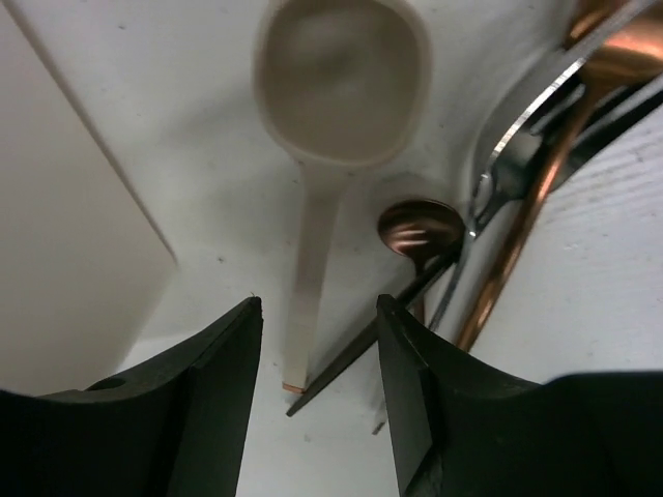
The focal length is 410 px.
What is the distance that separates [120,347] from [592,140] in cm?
16.1

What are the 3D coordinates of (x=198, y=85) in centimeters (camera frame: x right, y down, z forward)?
(-4.6, -5.6, 13.7)

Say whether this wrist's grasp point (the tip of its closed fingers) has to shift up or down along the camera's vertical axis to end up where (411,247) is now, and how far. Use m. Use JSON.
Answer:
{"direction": "up", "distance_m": 0.020}

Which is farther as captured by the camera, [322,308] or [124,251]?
[322,308]

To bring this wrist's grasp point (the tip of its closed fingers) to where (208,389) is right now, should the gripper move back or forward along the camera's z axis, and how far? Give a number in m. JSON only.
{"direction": "back", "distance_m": 0.064}

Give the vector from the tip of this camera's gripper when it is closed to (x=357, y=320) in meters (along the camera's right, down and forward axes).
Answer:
(0.016, 0.011, 0.029)

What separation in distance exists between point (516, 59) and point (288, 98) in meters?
0.065

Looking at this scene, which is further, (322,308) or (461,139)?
(322,308)

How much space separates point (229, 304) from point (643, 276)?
165 millimetres

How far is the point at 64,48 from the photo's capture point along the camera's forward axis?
13.9 cm

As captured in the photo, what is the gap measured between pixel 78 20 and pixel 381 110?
0.105 meters

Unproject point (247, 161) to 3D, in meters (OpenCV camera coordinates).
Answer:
(-0.031, -0.033, 0.148)

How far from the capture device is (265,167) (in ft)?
0.486

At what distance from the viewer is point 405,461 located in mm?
91

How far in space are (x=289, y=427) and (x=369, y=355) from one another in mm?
78

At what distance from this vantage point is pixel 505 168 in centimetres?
12.6

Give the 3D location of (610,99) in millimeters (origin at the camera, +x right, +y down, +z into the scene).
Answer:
(75, -41, 110)

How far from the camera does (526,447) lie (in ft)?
0.133

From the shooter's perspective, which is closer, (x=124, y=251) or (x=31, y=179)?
(x=31, y=179)

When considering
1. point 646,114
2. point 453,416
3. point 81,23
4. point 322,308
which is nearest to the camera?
point 453,416

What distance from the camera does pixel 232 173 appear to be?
15.2 cm

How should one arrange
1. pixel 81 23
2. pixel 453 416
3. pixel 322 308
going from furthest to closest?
pixel 322 308 → pixel 81 23 → pixel 453 416

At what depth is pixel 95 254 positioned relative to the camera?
0.445ft

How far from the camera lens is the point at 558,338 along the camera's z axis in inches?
6.41

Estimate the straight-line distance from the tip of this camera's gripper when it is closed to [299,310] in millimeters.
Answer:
34

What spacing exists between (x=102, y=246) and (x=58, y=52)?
0.069 meters

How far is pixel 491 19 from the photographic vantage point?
0.111 meters
